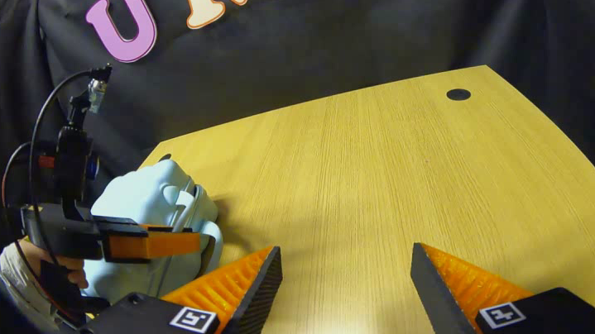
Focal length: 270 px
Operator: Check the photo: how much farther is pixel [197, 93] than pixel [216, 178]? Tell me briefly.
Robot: By about 19.4cm.
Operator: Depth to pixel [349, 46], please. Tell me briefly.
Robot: Looks like 63.8cm.
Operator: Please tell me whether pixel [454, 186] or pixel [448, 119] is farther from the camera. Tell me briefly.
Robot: I'd go with pixel [448, 119].
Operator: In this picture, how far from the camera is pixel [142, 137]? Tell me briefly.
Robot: Close to 93.8cm.
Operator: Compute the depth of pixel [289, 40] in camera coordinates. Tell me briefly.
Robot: 64.2cm or so.
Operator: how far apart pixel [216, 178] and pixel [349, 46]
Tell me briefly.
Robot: My estimate is 51.2cm.
